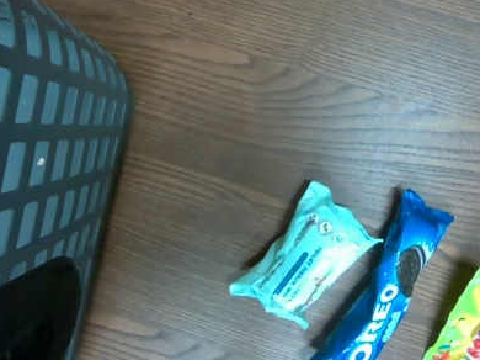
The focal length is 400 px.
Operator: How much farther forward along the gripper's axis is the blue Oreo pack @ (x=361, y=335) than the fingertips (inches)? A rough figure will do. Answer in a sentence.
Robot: Measured along the approach axis, the fingertips are short of the blue Oreo pack @ (x=361, y=335) by 6in.
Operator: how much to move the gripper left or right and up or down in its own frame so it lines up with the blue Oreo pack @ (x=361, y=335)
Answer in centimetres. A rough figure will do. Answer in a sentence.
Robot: The sideways and vertical offset from the gripper's axis to the blue Oreo pack @ (x=361, y=335) is 7cm to the right and 23cm down.
